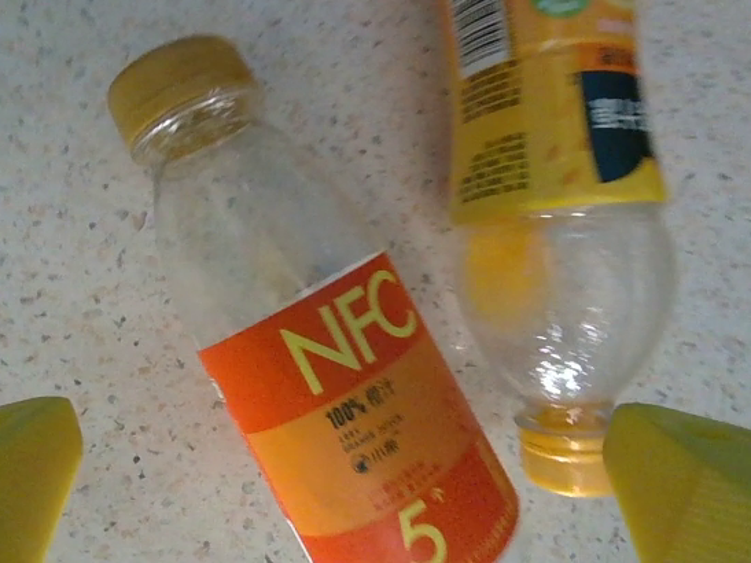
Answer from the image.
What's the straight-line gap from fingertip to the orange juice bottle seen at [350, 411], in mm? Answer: roughly 27 mm
